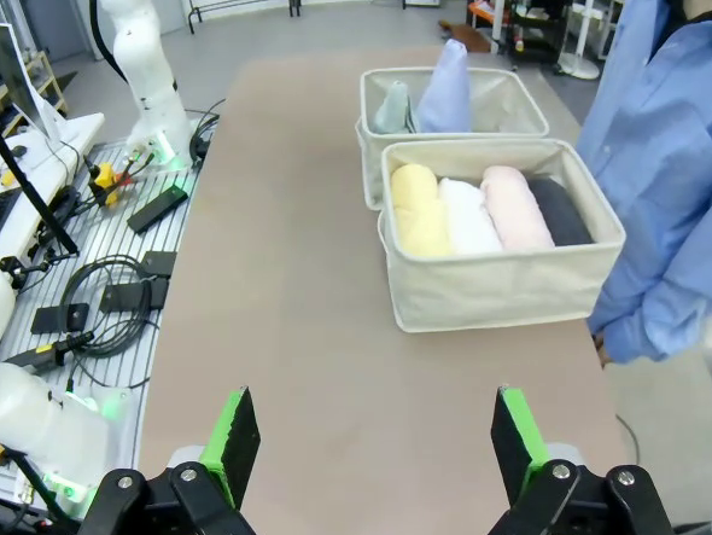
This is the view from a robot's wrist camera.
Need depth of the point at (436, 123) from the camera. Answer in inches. Estimated at 27 inches.
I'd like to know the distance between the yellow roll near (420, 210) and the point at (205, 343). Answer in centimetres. That's roughly 34 centimetres.
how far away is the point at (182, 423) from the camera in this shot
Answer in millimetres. Close to 496 millimetres.
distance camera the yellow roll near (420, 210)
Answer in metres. It's about 0.56 metres away.
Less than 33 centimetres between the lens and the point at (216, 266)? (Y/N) N
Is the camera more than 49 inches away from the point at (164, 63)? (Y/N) N
